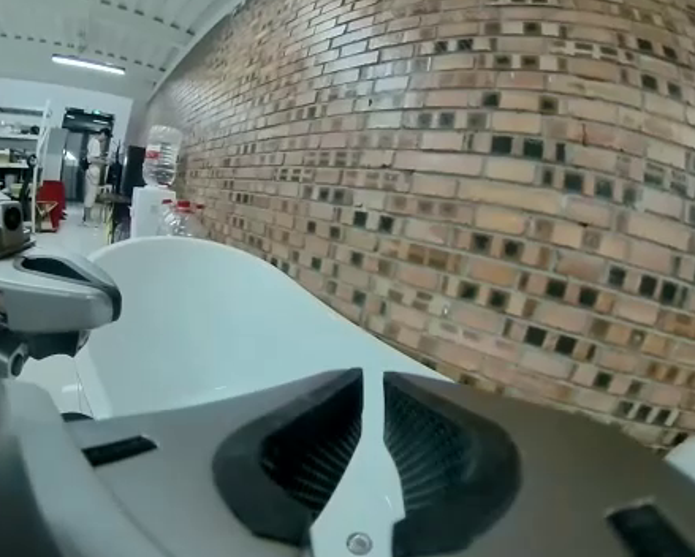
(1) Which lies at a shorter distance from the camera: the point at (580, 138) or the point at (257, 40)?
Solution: point at (580, 138)
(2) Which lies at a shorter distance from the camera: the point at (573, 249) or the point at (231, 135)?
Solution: point at (573, 249)
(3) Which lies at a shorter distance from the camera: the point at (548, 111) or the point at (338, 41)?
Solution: point at (548, 111)
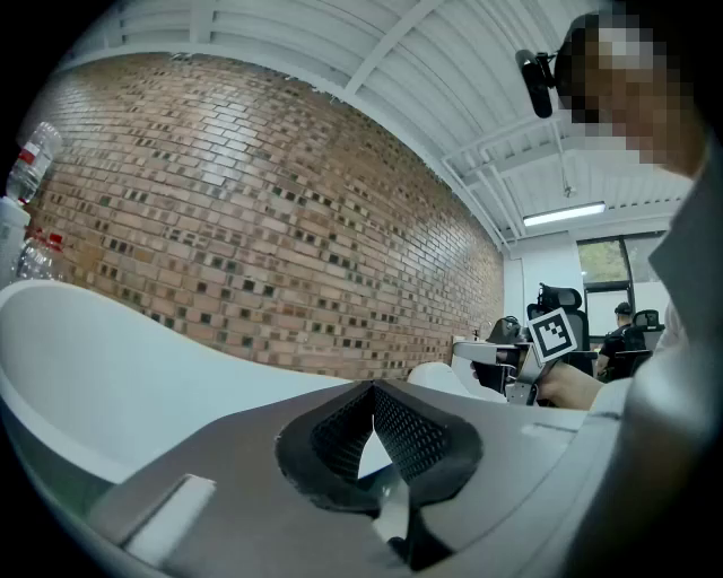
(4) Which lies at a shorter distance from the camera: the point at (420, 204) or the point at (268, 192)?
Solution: point at (268, 192)
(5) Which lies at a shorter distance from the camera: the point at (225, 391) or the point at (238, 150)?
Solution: point at (225, 391)
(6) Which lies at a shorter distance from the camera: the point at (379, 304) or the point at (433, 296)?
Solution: point at (379, 304)
